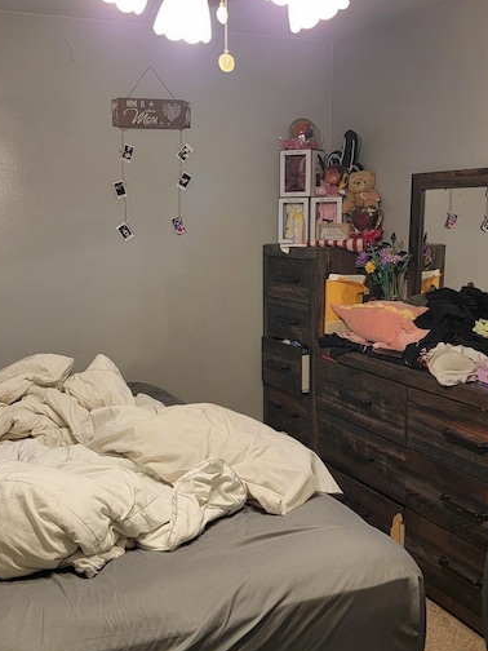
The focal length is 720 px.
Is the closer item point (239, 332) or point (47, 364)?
point (47, 364)

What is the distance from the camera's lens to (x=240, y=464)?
2.01 metres

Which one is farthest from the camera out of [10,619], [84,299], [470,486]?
[84,299]

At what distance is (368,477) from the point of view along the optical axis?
3.19 m

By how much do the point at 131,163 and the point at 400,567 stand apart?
106 inches

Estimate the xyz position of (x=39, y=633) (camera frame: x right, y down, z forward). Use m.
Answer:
(-0.41, 0.61, 1.39)

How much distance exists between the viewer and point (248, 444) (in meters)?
2.07

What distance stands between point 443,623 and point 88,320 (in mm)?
2216

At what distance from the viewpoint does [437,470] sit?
279 cm

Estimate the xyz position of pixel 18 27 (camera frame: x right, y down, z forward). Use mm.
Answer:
(-1091, -1439, 3457)

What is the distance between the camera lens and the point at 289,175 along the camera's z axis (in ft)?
13.1

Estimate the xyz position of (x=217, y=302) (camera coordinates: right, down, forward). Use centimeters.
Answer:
(-15, -13, 406)

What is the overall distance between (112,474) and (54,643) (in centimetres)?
49

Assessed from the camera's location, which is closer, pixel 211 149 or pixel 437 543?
pixel 437 543

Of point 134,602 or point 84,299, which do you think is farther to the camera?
point 84,299

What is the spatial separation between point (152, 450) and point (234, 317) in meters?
2.18

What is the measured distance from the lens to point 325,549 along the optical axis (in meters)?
1.70

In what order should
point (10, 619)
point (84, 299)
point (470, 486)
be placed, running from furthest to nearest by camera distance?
point (84, 299) > point (470, 486) > point (10, 619)

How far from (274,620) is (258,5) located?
2.77m

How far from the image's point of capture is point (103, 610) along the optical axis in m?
1.46

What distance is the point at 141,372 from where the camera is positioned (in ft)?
12.9

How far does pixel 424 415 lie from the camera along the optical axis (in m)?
2.84

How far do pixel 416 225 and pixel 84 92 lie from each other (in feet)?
5.85
